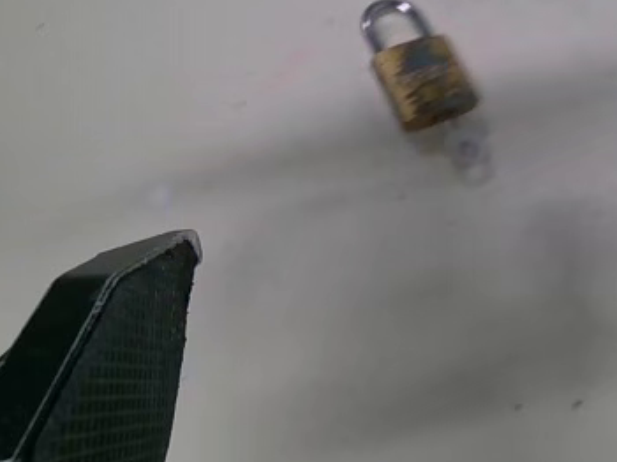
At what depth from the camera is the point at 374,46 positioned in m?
0.198

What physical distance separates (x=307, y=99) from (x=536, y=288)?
79 millimetres

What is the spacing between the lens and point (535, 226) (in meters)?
0.177

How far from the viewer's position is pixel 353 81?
19.4 cm

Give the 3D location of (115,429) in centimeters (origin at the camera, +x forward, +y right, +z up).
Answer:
(7.4, -2.0, -2.0)

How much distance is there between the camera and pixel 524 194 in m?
0.181

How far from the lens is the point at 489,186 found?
0.182 meters

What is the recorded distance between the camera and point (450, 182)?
0.600ft

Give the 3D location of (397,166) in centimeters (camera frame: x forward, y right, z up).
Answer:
(18.5, 2.4, 1.7)

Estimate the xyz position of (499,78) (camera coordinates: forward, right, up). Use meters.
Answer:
(0.194, 0.055, 0.044)

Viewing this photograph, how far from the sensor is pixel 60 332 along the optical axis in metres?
0.070

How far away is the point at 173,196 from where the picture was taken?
0.578ft

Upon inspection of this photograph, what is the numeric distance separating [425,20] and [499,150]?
46mm

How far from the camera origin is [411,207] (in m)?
0.180

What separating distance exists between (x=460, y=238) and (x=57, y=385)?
128mm

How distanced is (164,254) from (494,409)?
9.3cm
